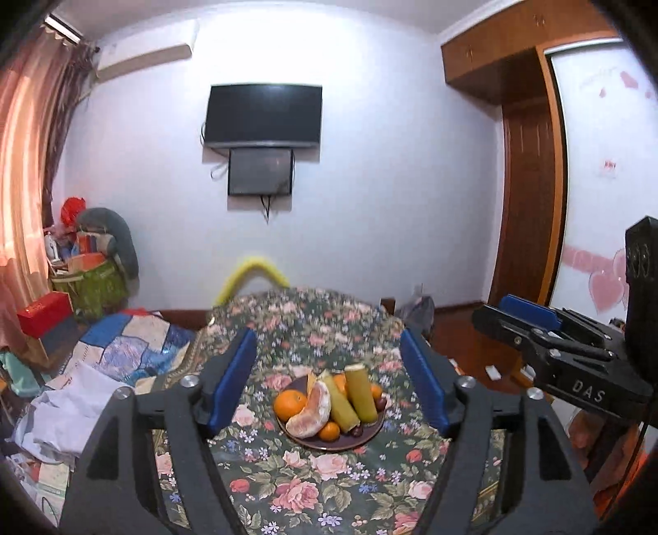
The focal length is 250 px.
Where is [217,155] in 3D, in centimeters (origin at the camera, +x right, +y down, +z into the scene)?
(-70.1, -68.7, 136.9)

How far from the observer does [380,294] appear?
190.3 centimetres

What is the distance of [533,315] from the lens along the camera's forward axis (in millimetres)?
138

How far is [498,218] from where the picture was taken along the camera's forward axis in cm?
195.3

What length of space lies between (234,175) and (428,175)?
1378 millimetres

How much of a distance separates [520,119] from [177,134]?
271.1 centimetres

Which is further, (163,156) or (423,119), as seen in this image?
(423,119)

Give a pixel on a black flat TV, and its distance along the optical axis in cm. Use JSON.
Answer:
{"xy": [263, 115], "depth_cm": 129.6}

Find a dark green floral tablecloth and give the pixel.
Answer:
[296, 494]

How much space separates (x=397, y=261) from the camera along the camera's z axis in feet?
6.114

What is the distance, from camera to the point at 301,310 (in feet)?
2.593

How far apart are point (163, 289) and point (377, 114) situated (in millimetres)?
1926

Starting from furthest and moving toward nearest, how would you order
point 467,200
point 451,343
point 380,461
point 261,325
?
point 467,200
point 451,343
point 261,325
point 380,461

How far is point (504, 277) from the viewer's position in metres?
1.908

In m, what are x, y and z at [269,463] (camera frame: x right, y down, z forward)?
(-0.088, 0.290, 0.279)

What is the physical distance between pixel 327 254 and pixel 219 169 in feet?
2.982

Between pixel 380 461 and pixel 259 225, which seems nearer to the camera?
pixel 380 461

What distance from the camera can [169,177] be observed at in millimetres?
1319

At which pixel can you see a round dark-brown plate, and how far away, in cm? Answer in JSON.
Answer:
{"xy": [329, 445], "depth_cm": 32.4}

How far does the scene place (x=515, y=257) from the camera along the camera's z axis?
1779mm
